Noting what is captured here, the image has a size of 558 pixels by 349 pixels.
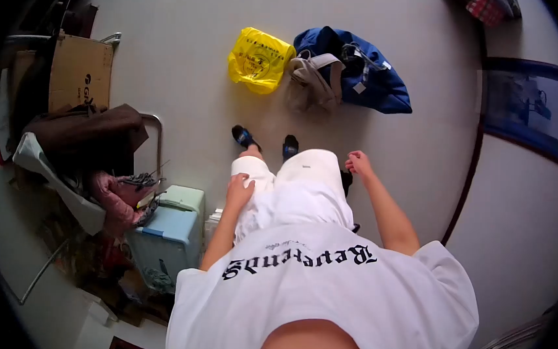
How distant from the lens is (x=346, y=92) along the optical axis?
3.660 feet

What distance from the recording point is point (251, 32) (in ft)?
3.519

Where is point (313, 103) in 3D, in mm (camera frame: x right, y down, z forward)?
(227, -473, 1272)

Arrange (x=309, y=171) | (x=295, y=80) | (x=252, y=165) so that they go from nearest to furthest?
1. (x=309, y=171)
2. (x=252, y=165)
3. (x=295, y=80)

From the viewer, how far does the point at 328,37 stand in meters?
0.954

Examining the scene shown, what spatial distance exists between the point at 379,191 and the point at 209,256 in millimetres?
489

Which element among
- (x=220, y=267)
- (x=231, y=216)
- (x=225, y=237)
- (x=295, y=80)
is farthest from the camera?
(x=295, y=80)

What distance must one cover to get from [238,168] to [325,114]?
2.505 ft

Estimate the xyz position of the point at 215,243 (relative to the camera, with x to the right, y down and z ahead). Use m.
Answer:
(-0.166, 0.181, 0.483)

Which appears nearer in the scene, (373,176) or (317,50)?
(373,176)

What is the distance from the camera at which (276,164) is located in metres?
1.503

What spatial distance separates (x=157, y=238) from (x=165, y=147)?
79.6 cm

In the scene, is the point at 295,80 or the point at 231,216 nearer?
the point at 231,216

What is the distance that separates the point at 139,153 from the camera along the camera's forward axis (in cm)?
109.4

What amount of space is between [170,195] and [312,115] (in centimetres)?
111.6

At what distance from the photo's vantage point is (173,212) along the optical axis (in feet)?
3.642

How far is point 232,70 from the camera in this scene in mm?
1159

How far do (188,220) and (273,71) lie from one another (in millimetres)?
1057

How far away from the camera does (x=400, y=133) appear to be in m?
1.919

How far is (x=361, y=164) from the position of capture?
63.2 cm

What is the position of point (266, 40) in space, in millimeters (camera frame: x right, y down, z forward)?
(-88, -881, 1107)

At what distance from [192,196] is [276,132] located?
2.497ft

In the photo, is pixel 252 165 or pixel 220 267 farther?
pixel 252 165
